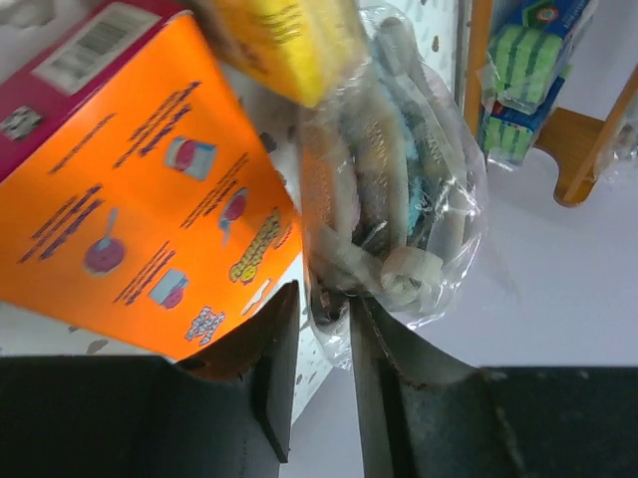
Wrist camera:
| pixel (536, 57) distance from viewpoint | 37.7 centimeters |
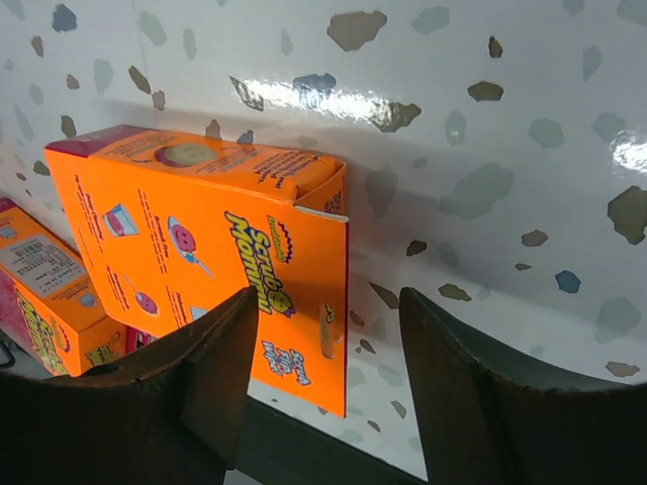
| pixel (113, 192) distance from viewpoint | 16.6 centimeters |
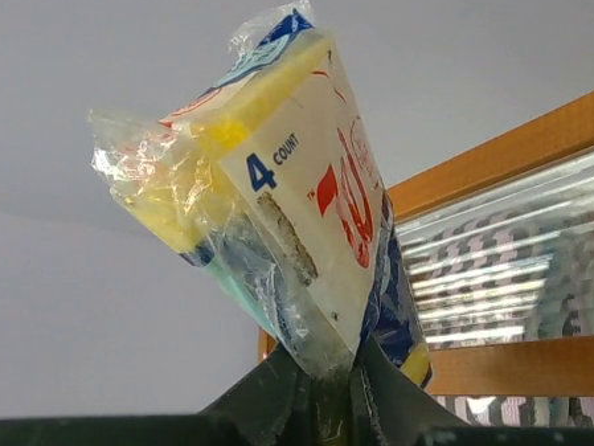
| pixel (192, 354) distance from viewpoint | 90.5 centimeters |
